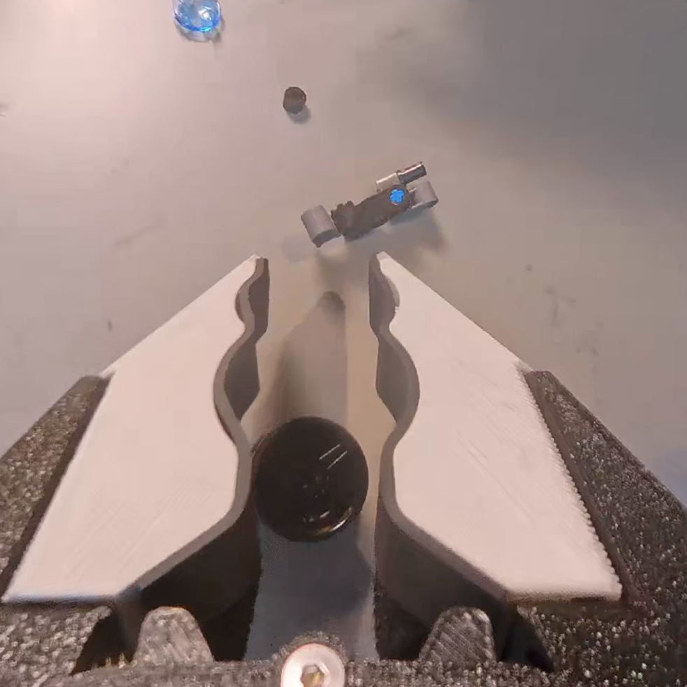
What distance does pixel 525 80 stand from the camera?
20.9 centimetres

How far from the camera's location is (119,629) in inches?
2.45

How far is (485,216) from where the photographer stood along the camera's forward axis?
0.193 meters

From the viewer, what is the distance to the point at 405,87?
0.195m

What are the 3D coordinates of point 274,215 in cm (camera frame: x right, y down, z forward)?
(-2.2, -4.1, 17.5)

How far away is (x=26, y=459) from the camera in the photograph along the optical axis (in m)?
0.079

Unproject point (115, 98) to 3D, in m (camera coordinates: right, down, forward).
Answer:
(-0.071, -0.076, 0.169)

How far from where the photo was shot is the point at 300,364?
0.168 m

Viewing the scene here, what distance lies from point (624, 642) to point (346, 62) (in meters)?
0.186

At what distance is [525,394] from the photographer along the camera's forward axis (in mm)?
94

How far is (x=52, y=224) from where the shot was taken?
158mm

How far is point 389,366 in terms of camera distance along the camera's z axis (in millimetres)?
109

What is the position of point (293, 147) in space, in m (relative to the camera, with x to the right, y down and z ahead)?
(-0.017, -0.065, 0.181)
